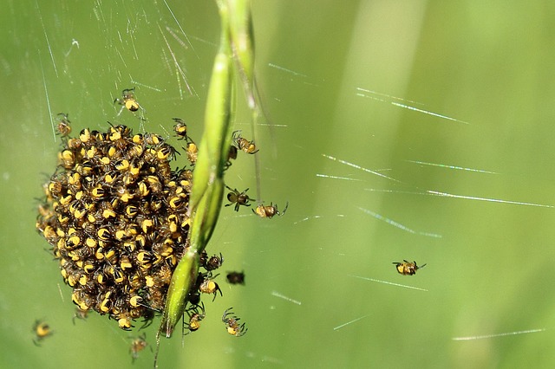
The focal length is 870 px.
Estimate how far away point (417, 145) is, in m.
0.11
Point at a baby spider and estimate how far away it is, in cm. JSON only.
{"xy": [408, 268], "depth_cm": 9.7}
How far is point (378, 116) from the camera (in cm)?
10.9
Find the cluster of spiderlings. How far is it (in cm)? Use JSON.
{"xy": [116, 220], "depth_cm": 7.6}
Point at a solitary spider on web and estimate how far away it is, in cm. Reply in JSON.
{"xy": [129, 102], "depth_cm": 8.5}
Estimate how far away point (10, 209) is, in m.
0.13
